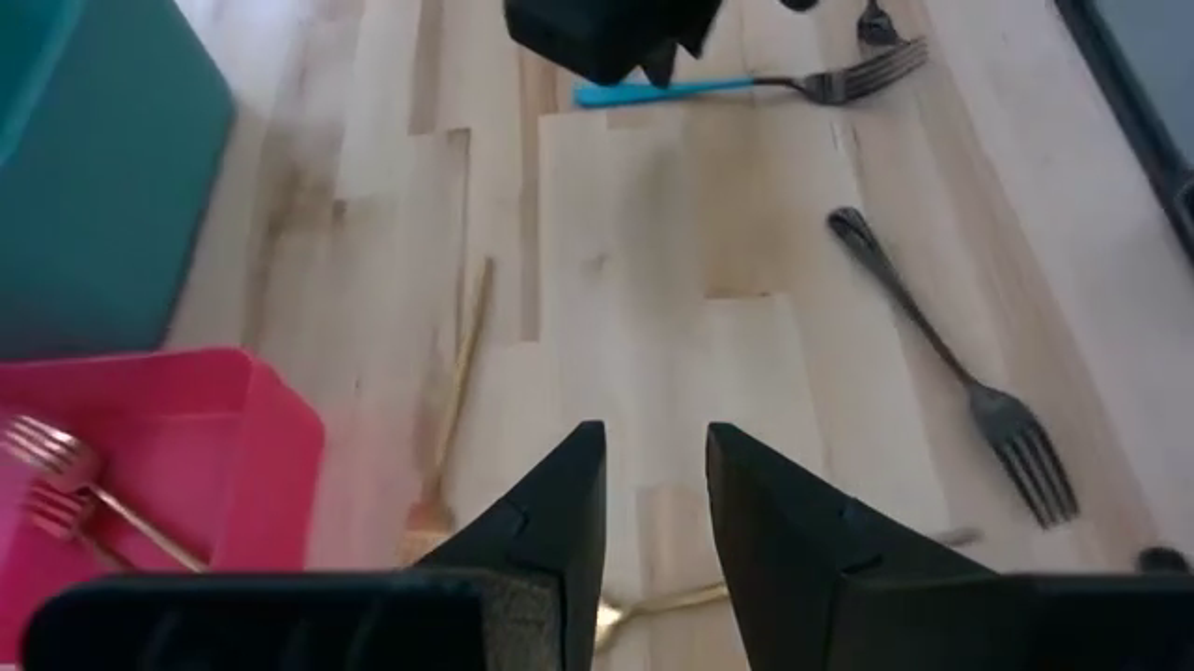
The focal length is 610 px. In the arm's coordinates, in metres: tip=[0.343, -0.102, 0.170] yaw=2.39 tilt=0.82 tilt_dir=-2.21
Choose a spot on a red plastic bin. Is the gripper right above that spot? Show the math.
Red plastic bin: at (206, 435)
Going straight down, the gripper lands at: (674, 562)
Gap right in the image ≈ -0.247 m
Gap up in the image ≈ 0.068 m
Image right, in the arm's axes = (cos(yaw), sin(yaw)) = (cos(2.39), sin(2.39)) = (-0.731, 0.683)
Image up, in the arm's axes = (-sin(yaw), cos(yaw)) = (-0.683, -0.731)
Move = gap right × image right + gap up × image up = -0.247 × (-0.731, 0.683) + 0.068 × (-0.683, -0.731) = (0.134, -0.218) m
Target = tip + move = (0.343, -0.102) + (0.134, -0.218) = (0.477, -0.320) m
Length of the move = √(0.134² + (-0.218)²) = 0.256 m
Lined up (within 0.02 m)? 0.256 ≥ 0.02, so no
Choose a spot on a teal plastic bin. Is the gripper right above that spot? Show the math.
Teal plastic bin: at (114, 86)
Going straight down, the gripper lands at: (674, 562)
Gap right in the image ≈ -0.277 m
Gap up in the image ≈ 0.227 m
Image right, in the arm's axes = (cos(yaw), sin(yaw)) = (cos(2.39), sin(2.39)) = (-0.731, 0.683)
Image up, in the arm's axes = (-sin(yaw), cos(yaw)) = (-0.683, -0.731)
Move = gap right × image right + gap up × image up = -0.277 × (-0.731, 0.683) + 0.227 × (-0.683, -0.731) = (0.047, -0.355) m
Target = tip + move = (0.343, -0.102) + (0.047, -0.355) = (0.390, -0.457) m
Length of the move = √(0.047² + (-0.355)²) = 0.358 m
Lined up (within 0.02 m)? 0.358 ≥ 0.02, so no
